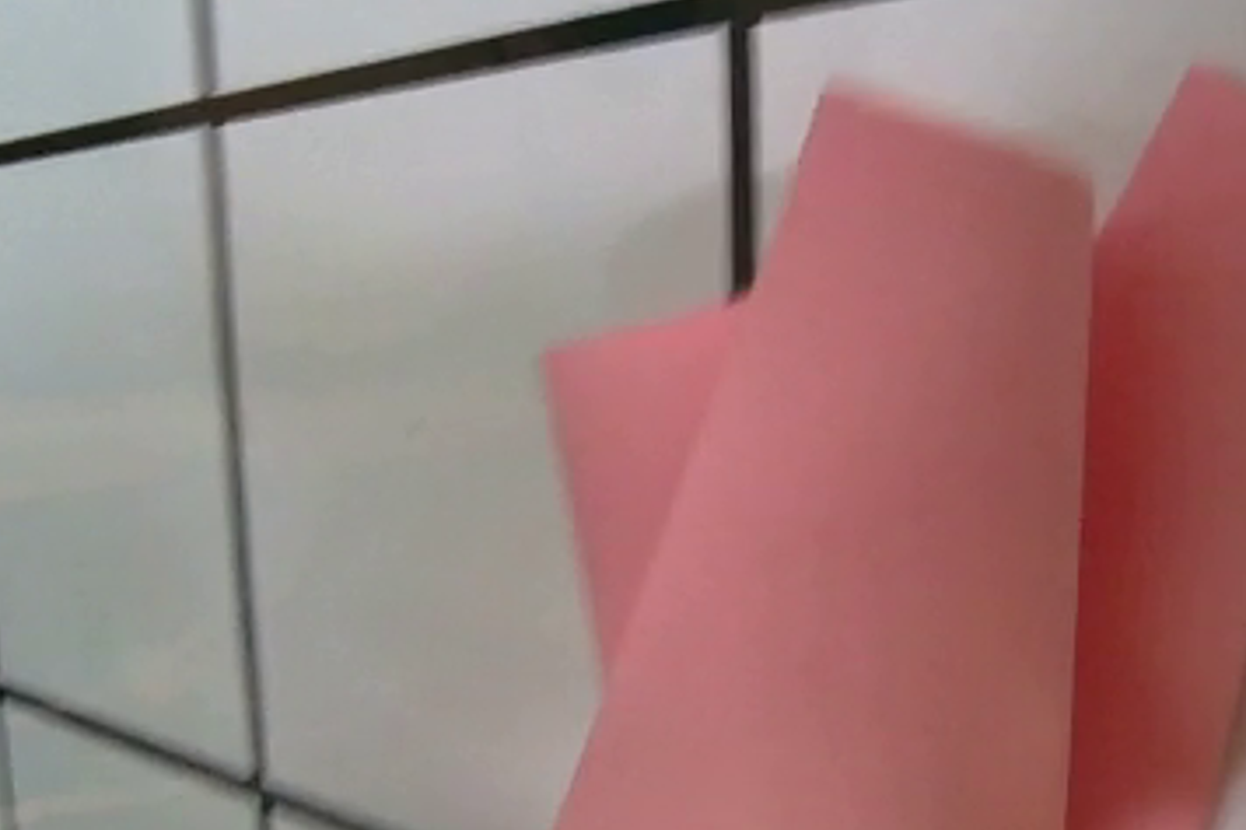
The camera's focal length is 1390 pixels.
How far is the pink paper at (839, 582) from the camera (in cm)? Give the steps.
Actual size: about 3.5 cm
Opposite edges: (653, 562), (1074, 608)
Size in the image = sqrt((1074 - 653)^2 + (608 - 562)^2) = 424 px
Distance = focal length * actual size / size in the image = 1390 * 3.5 / 424 = 11.5 cm
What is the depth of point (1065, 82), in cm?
11.2
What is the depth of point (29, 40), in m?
0.226
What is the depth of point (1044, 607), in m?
0.108
